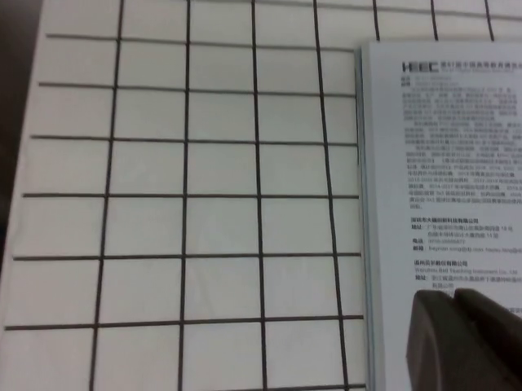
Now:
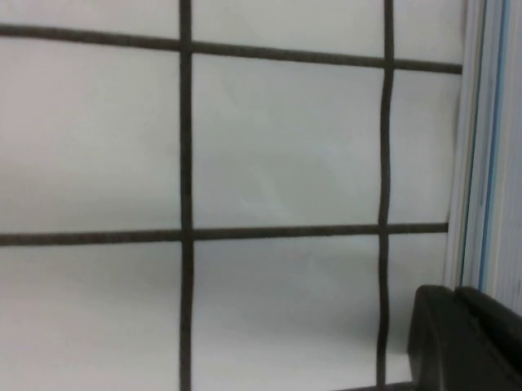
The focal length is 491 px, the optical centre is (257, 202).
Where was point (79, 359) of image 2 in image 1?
[221, 328]
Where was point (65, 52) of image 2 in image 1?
[215, 213]
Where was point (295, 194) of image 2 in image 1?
[306, 262]
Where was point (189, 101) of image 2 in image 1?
[260, 227]
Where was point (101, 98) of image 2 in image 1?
[228, 228]
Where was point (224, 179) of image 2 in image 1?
[275, 256]
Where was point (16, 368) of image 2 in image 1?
[198, 330]
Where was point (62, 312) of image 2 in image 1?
[214, 309]
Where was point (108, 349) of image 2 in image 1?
[232, 325]
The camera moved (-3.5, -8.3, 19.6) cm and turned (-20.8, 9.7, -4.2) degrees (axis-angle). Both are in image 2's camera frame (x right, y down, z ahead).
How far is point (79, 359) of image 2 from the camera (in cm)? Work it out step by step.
In image 1: (221, 328)
Lens distortion: small
Without the rotation = (221, 328) rotated by (20.8, -9.7, 4.2) degrees = (134, 141)
Parallax in y = 141 − 359 = -218 px
Pixels from centre = 141 − 202 = -61 px
Depth = (focal length × move down − pixels from centre × move ahead) ÷ parallax = (491 × (-8.3) − (-61) × 19.6) ÷ (-218) = (-4075.3 − (-1195.6)) ÷ (-218) = -2879.7 ÷ (-218) = 13.2 cm
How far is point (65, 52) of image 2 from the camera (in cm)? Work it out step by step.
In image 1: (215, 213)
Lens distortion: small
Without the rotation = (215, 213) rotated by (20.8, -9.7, 4.2) degrees = (129, 18)
Parallax in x = 129 − 65 = 64 px
Pixels from centre = 129 − 257 = -128 px
Depth = (focal length × move right − pixels from centre × move ahead) ÷ parallax = (491 × (-3.5) − (-128) × 19.6) ÷ 64 = (-1718.5 − (-2508.8)) ÷ 64 = 790.3 ÷ 64 = 12.3 cm
